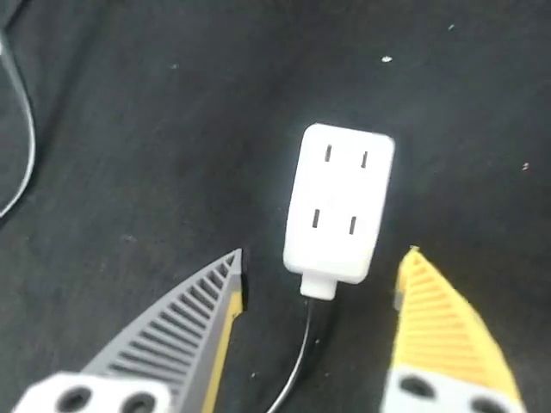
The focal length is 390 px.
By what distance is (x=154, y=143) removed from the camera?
0.156 metres

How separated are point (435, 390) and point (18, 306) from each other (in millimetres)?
160

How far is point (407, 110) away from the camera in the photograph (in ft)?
0.472

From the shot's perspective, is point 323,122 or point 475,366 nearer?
point 475,366

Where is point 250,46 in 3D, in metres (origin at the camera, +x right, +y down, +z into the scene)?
(-0.006, -0.060, 0.152)

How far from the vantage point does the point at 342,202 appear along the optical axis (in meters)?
0.119

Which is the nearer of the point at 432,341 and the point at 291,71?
the point at 432,341

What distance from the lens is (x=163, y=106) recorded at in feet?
0.511

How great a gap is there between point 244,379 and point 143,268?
0.058 m

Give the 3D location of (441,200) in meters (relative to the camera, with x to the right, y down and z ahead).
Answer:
(0.063, 0.000, 0.142)

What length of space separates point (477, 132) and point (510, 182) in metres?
0.021

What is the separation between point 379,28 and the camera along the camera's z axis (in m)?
0.146

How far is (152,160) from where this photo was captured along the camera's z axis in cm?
15.6

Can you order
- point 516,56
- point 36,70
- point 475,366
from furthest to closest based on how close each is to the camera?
point 36,70 → point 516,56 → point 475,366

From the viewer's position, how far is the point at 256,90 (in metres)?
0.151

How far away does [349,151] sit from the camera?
0.119m

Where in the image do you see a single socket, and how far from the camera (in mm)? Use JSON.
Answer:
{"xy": [339, 201], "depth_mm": 119}

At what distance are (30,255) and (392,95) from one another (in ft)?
0.514
